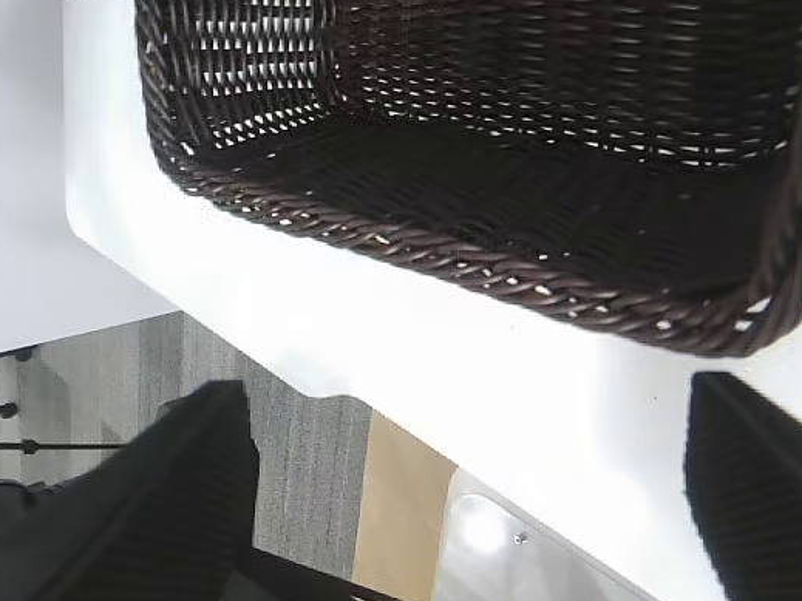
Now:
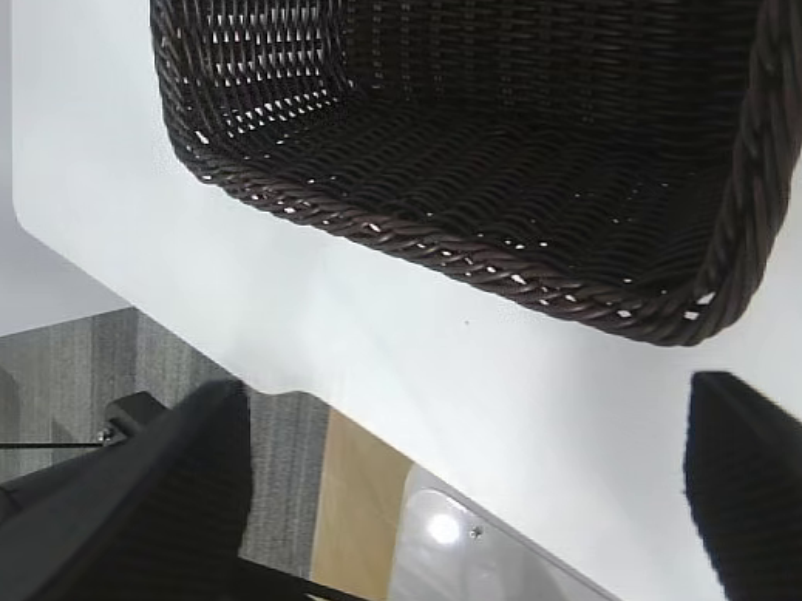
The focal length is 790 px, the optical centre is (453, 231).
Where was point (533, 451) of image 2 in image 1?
[580, 457]
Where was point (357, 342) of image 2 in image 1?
[401, 346]
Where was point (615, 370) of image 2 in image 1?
[664, 375]
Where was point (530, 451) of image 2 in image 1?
[577, 457]
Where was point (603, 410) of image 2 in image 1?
[652, 415]
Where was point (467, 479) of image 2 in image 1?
[513, 484]
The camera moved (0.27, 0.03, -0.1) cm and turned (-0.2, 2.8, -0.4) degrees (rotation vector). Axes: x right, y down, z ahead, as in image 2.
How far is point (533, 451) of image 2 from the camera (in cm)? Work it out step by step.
Same point in image 1: (580, 457)
Lens distortion: small
Without the rotation = (580, 457) rotated by (0.2, -2.8, 0.4) degrees = (539, 453)
Parallax in x = 539 - 533 = 6 px, too small to triangulate
Estimated depth ≈ 39.3 cm
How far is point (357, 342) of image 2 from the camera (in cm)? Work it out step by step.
Same point in image 1: (401, 346)
Lens distortion: small
Without the rotation = (401, 346) rotated by (0.2, -2.8, 0.4) degrees = (361, 343)
Parallax in x = 361 - 357 = 4 px, too small to triangulate
Estimated depth ≈ 46.0 cm
